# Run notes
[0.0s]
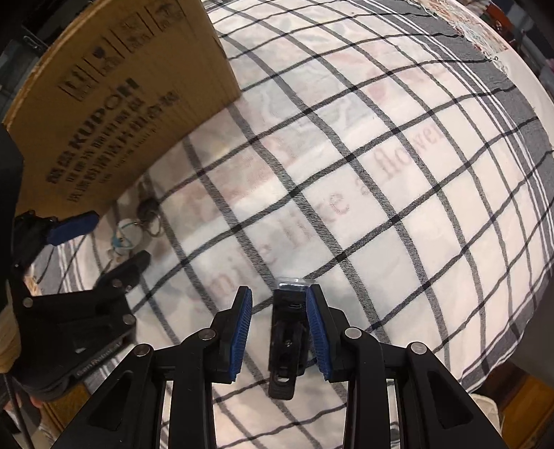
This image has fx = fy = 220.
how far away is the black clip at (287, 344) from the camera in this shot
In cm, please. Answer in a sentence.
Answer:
The photo places the black clip at (287, 344) at a depth of 12.0 cm.
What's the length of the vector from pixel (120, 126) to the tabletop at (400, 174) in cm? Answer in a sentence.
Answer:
The distance separating pixel (120, 126) and the tabletop at (400, 174) is roughly 21.6 cm.
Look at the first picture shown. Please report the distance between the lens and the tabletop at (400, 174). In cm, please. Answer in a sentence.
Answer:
The tabletop at (400, 174) has a depth from the camera of 15.4 cm.
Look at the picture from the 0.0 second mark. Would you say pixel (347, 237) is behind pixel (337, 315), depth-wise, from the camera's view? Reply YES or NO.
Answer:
YES
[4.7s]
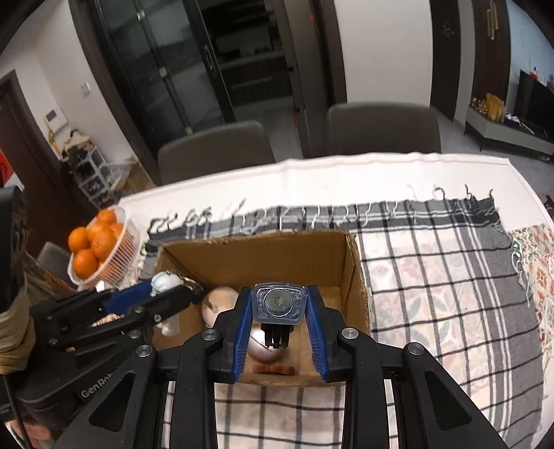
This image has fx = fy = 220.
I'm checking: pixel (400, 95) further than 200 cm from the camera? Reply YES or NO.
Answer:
NO
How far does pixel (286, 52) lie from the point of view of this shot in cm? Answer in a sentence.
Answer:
The depth at pixel (286, 52) is 110.7 cm.
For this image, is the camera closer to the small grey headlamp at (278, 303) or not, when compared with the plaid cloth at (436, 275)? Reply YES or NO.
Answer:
YES
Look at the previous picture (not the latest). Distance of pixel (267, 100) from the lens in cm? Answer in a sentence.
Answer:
The distance between the lens and pixel (267, 100) is 17.7 cm.
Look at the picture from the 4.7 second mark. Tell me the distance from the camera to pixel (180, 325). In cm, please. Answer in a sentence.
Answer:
Pixel (180, 325) has a depth from the camera of 26.1 cm.
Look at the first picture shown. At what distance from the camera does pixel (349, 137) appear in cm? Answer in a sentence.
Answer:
Pixel (349, 137) is at a depth of 16.3 cm.
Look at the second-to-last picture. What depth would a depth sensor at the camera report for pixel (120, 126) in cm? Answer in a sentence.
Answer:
Pixel (120, 126) sits 12.1 cm from the camera.
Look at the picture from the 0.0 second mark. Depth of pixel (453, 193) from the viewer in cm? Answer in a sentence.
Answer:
From the lens, pixel (453, 193) is about 14.5 cm away.
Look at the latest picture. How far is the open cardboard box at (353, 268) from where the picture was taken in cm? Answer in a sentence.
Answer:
The photo places the open cardboard box at (353, 268) at a depth of 20.5 cm.
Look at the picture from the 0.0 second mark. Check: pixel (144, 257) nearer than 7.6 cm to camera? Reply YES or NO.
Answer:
NO
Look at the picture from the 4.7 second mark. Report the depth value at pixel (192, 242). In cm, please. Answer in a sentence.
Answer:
In camera coordinates, pixel (192, 242) has a depth of 24.8 cm.
